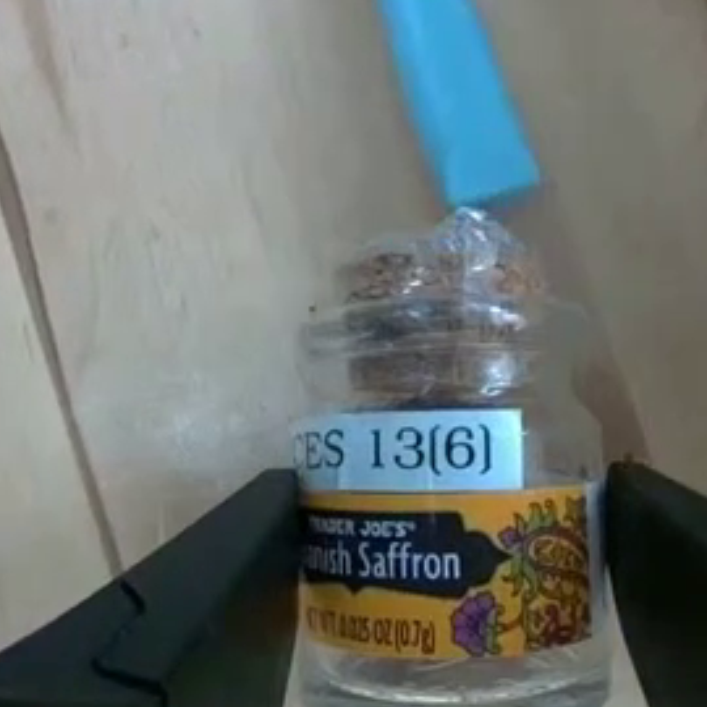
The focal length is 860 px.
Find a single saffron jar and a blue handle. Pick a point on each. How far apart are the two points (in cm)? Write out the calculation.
Single saffron jar: at (433, 545), depth ≈ 9.3 cm
Blue handle: at (443, 45), depth ≈ 12.2 cm
Gap across the image ≈ 6.5 cm
Depth gap = 12.2 - 9.3 = 2.9 cm
Straight-line distance = √(gap across the image² + depth gap²) = √(6.5² + 2.9²) = 7.1 cm
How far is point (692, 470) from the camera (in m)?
0.125
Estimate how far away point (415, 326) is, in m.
0.101
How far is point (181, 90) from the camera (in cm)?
12.7
